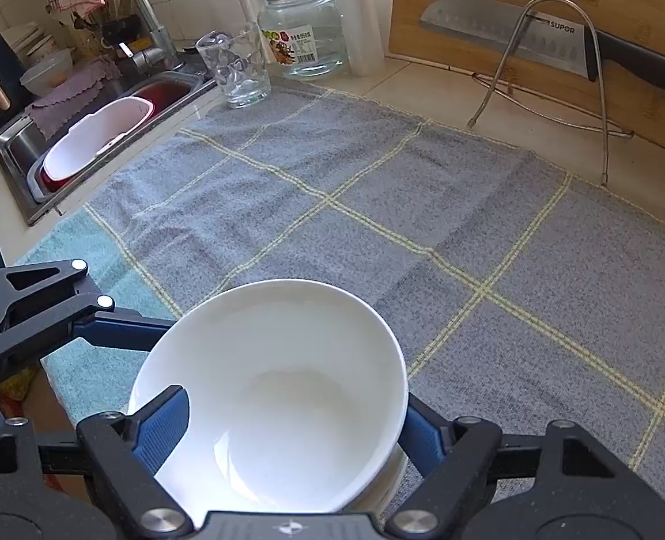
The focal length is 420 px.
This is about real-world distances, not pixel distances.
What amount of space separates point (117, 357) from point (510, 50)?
1.420 feet

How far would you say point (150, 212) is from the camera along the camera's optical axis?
0.41 m

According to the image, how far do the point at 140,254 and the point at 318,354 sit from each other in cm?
27.3

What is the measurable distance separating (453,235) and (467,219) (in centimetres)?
2.1

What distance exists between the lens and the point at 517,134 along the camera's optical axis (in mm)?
391

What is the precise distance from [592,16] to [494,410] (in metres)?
0.33

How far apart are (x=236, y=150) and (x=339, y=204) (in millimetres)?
161

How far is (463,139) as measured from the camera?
39.4 centimetres

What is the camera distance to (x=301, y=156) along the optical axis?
1.371ft

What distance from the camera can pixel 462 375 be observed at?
249 mm

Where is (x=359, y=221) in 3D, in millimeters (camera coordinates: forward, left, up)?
(350, -22, 40)

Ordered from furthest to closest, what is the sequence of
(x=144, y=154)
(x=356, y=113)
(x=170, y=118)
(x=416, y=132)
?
1. (x=170, y=118)
2. (x=144, y=154)
3. (x=356, y=113)
4. (x=416, y=132)

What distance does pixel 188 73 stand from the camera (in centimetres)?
68.5

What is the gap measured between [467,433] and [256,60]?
516mm

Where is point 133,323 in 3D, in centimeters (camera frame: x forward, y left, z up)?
(17.1, 8.6, -2.3)

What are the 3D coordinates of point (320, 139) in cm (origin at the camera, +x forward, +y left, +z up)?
(43.4, 1.1, 13.7)

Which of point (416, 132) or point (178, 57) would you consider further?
point (178, 57)

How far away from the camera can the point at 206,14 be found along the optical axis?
0.75 m

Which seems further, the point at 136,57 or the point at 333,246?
the point at 136,57

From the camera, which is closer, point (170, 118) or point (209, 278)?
point (209, 278)

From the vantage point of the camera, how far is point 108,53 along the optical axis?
0.96 metres

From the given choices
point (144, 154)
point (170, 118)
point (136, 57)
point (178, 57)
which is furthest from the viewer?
point (178, 57)

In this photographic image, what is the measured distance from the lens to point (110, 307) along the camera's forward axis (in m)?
0.18
